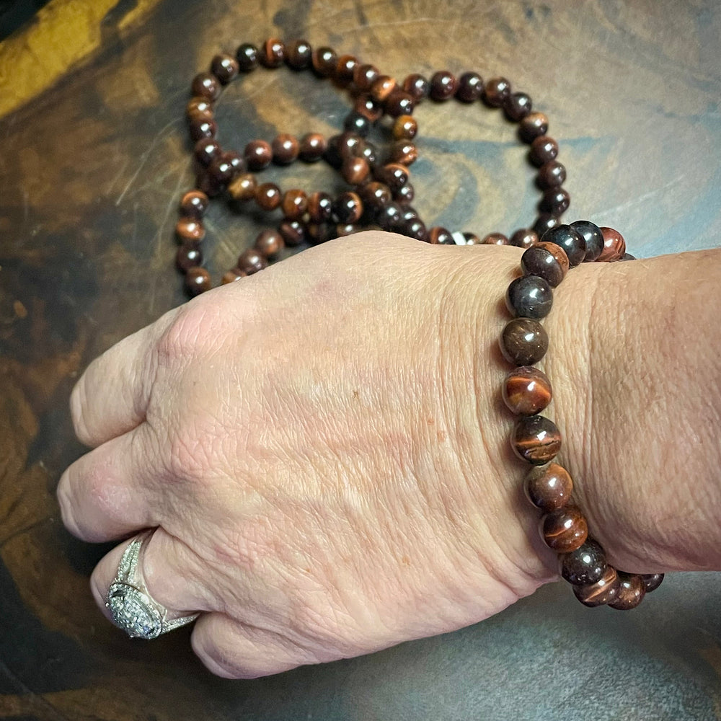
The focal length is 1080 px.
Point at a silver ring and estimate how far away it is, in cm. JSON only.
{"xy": [138, 600], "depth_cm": 23.7}
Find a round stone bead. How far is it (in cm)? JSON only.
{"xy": [526, 391], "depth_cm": 20.1}
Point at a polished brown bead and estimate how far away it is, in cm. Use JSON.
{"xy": [549, 487], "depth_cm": 20.1}
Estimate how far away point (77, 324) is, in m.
0.27
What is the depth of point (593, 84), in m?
0.29
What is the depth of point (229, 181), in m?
0.28
